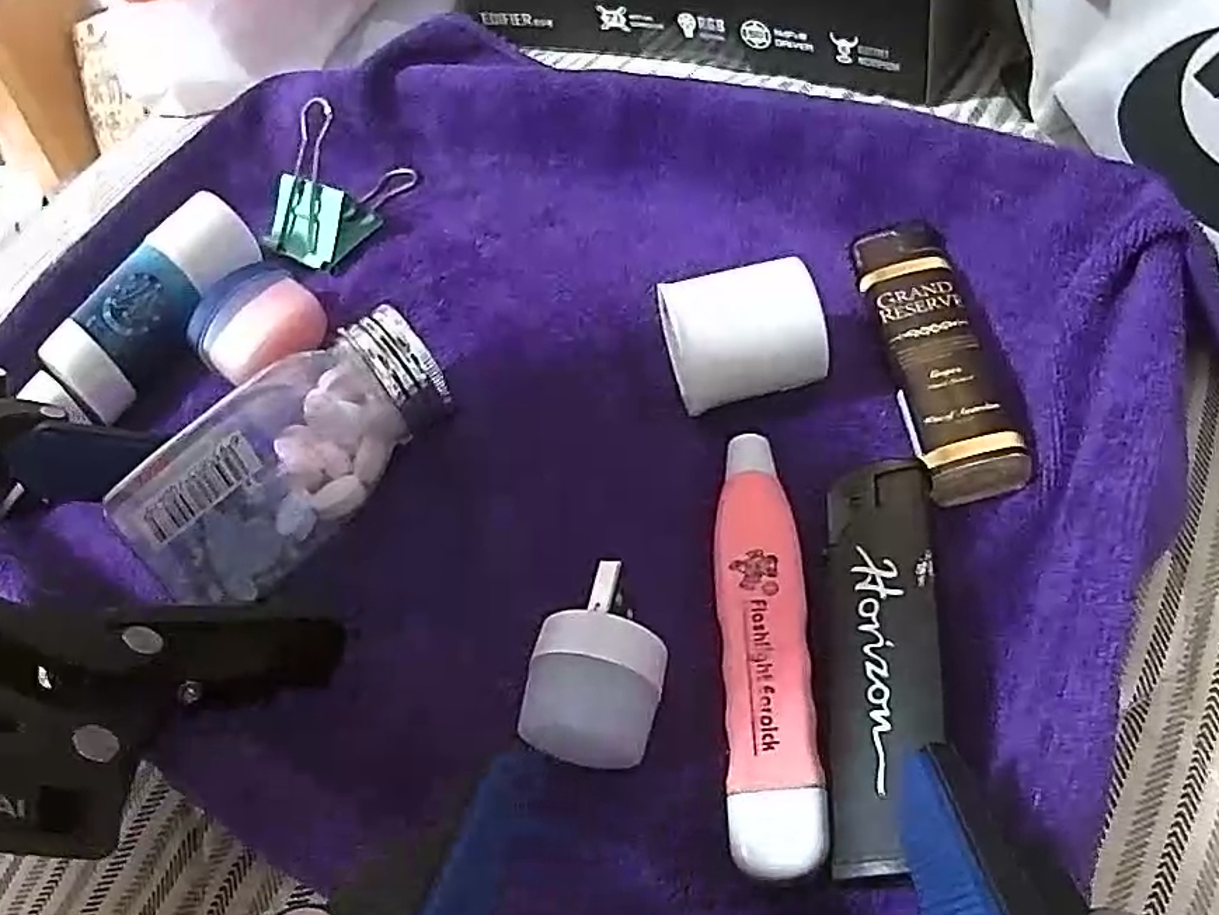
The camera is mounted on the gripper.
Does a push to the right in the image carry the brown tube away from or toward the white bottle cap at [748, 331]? away from
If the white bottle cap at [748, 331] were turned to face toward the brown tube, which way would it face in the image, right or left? right
